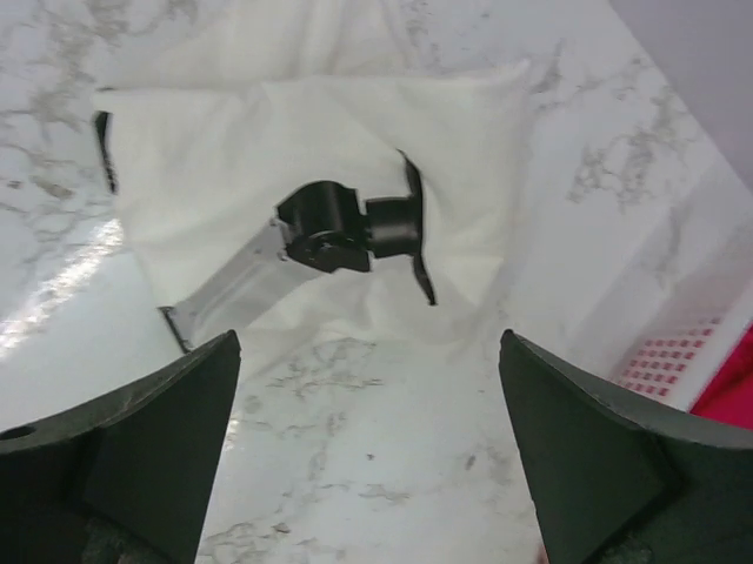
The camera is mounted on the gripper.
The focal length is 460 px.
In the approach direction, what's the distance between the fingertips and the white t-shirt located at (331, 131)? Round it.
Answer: 20 centimeters
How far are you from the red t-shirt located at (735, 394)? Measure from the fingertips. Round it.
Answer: 36 centimeters
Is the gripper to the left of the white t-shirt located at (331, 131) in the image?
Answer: No
